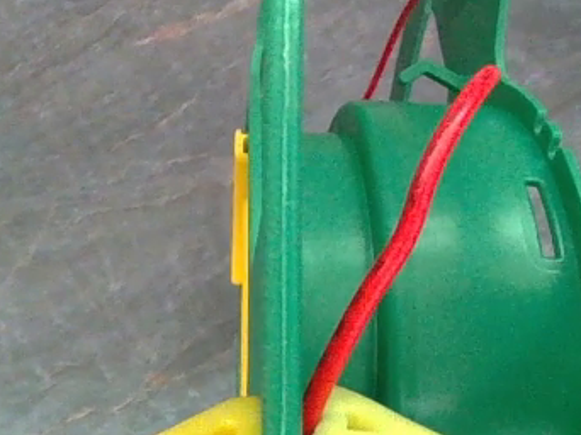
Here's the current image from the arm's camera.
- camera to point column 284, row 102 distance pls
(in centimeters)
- About 6.2 centimeters.
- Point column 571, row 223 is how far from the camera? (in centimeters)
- About 13.5 centimeters.
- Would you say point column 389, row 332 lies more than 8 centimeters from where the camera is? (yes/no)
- Yes.
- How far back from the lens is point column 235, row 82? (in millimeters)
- About 412 millimeters.
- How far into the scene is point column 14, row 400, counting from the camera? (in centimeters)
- About 35.6 centimeters.
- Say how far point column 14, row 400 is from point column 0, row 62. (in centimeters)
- About 19.4 centimeters.
